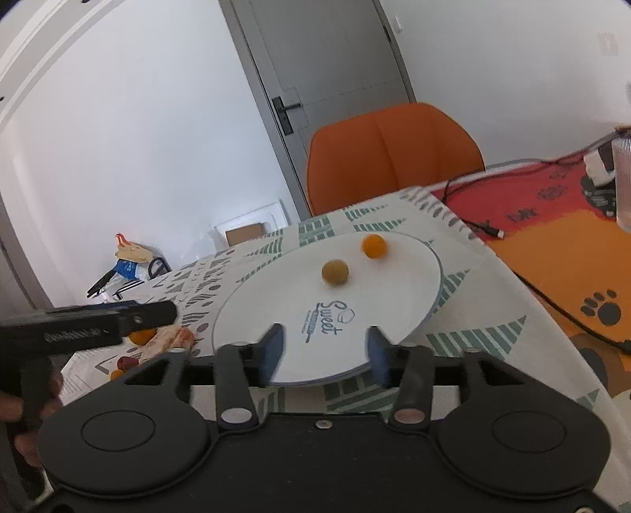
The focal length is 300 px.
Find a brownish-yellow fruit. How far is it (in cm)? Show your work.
Position in the image: (336, 269)
Endpoints: (321, 272), (348, 272)
Size in pixels = 348 - 321 = 27 px
Real size ~ 2.8 cm
Distance = focal length * real size / size in pixels = 300 * 2.8 / 27 = 31.1 cm
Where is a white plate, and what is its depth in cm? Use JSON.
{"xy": [391, 293], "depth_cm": 25.6}
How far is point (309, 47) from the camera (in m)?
1.341
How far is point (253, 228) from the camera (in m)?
1.748
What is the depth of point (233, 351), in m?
0.090
